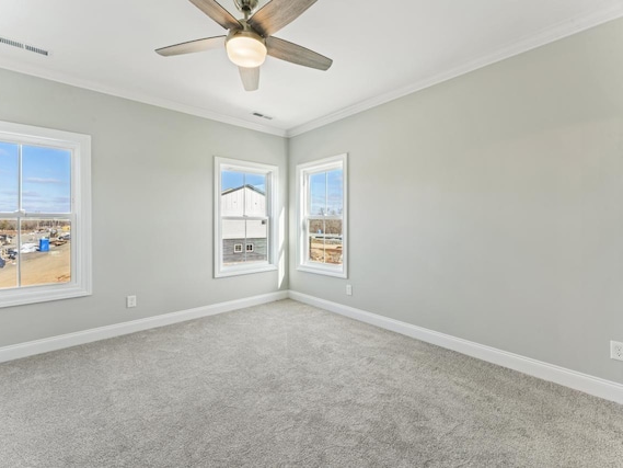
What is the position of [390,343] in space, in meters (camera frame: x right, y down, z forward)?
(0.81, 1.13, 3.13)

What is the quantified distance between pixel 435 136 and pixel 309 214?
7.16ft

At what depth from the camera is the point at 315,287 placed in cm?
449

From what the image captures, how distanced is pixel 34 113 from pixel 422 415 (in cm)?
413

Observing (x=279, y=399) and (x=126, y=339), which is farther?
(x=126, y=339)

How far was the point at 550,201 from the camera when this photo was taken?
239cm

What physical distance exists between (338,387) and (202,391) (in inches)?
40.1

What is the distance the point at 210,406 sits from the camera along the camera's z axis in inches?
81.1

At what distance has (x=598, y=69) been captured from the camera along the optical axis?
217 centimetres

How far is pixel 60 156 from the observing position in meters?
3.04

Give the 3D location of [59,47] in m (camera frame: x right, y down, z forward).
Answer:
(-2.11, -1.56, 2.52)

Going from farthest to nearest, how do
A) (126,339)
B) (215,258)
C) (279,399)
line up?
1. (215,258)
2. (126,339)
3. (279,399)

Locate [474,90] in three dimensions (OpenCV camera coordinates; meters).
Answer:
(1.49, -1.31, 2.80)

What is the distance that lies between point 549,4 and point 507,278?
2.02 meters

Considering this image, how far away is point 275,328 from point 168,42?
299cm

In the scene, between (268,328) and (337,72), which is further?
(268,328)

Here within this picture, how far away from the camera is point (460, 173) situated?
2.92 m

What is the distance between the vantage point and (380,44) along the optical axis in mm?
2514

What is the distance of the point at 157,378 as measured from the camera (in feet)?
7.91

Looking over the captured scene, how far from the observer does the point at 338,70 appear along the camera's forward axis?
2940mm

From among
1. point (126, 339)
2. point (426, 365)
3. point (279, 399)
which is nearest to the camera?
point (279, 399)

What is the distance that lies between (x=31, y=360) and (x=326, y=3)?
3828 millimetres

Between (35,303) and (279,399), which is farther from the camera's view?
(35,303)
